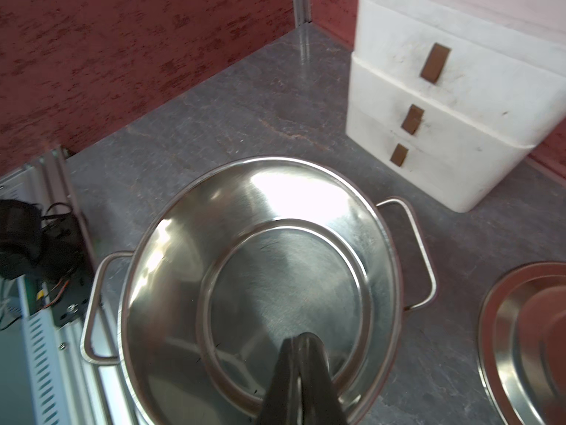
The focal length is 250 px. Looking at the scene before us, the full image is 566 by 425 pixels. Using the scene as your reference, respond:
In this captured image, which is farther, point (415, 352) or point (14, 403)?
point (14, 403)

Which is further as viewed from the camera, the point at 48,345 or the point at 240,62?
the point at 240,62

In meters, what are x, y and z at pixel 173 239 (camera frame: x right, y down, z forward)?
(-0.130, 0.029, 0.303)

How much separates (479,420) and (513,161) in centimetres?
29.5

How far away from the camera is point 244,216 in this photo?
1.284ft

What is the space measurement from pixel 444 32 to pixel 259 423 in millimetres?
354

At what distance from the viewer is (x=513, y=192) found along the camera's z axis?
40.1 centimetres

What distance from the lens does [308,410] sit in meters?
0.065

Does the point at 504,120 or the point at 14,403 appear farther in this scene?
the point at 14,403

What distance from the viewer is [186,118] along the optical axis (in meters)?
0.598

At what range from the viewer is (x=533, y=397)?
11.12 inches

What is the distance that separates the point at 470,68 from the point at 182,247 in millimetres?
388

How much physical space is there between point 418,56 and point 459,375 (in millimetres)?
381

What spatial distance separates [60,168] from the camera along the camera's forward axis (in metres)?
0.581

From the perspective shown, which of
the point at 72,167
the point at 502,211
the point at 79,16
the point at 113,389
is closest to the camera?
the point at 113,389

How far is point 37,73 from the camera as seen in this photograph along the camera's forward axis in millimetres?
513

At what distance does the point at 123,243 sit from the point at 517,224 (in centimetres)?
67.6

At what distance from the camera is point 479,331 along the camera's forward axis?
322mm

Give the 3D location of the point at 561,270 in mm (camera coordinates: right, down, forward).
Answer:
(403, 79, 335)

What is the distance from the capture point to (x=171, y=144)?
567mm

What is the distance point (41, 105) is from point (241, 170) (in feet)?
1.781

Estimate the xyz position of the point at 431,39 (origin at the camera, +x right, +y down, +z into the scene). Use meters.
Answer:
(0.170, -0.184, 0.272)

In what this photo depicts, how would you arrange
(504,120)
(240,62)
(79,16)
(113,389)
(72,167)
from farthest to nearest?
(240,62) → (72,167) → (79,16) → (113,389) → (504,120)
